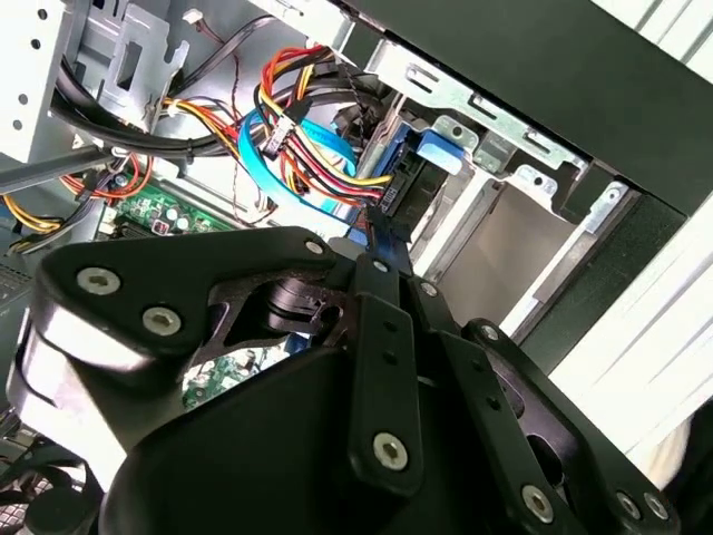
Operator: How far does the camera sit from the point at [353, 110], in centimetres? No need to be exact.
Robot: 28 cm
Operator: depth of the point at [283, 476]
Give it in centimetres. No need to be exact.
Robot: 6 cm
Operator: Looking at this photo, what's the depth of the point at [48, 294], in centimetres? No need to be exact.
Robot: 6 cm
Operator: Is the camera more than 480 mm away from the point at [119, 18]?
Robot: no
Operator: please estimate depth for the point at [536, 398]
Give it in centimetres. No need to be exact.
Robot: 10 cm
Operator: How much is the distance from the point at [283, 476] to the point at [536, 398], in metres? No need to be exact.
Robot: 0.07 m
